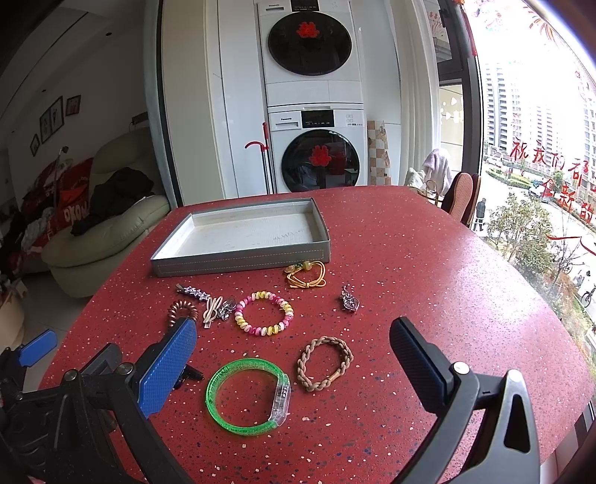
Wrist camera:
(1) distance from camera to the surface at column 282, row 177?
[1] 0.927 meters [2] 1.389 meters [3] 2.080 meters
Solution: [2]
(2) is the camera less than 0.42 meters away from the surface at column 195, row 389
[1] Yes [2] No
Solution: [1]
